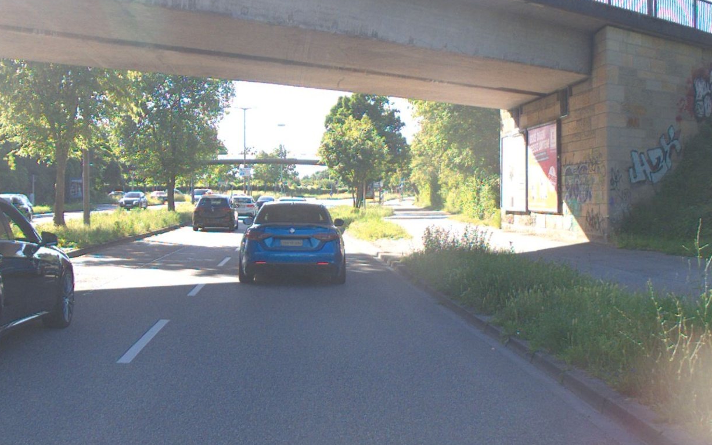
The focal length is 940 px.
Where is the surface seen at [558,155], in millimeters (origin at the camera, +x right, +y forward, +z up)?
(6136, 28643, 1937)

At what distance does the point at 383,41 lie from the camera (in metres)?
19.9

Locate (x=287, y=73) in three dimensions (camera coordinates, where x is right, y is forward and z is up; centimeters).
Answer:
(-184, 2482, 379)

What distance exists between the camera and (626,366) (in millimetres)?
7352

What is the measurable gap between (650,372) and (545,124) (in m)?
24.3

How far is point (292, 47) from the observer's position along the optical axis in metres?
20.6

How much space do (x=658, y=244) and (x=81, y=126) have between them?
20397mm

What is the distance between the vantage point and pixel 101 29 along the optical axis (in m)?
17.8

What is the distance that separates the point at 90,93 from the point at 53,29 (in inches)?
540

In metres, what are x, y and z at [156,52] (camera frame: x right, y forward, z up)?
(-4.50, 20.85, 3.65)

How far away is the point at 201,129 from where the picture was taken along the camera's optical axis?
53.0 meters

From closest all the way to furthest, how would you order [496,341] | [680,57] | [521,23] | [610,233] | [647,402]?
[647,402]
[496,341]
[521,23]
[610,233]
[680,57]

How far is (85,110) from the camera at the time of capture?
33.3m

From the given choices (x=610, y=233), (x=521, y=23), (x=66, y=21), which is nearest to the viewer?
(x=66, y=21)

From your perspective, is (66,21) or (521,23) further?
(521,23)

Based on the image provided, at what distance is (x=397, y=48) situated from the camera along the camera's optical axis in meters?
20.9

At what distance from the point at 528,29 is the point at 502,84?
14.4ft

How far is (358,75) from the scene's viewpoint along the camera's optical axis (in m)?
25.5

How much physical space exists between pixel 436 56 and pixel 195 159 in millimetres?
33775

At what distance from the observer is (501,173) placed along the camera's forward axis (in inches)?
1446

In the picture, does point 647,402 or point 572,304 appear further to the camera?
point 572,304

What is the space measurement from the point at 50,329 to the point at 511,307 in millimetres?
5079

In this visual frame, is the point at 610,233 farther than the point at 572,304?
Yes
